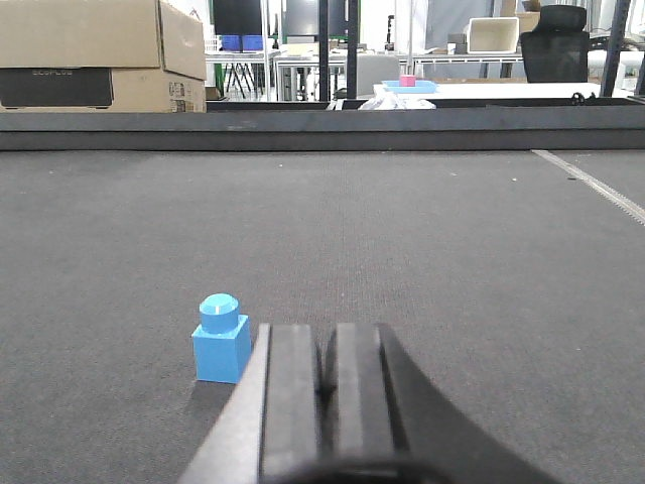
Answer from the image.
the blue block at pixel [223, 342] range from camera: 35.6 cm
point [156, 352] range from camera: 39.9 cm
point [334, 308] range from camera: 45.1 cm
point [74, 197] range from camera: 79.5 cm
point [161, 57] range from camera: 114.9 cm
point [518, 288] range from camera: 47.8 cm
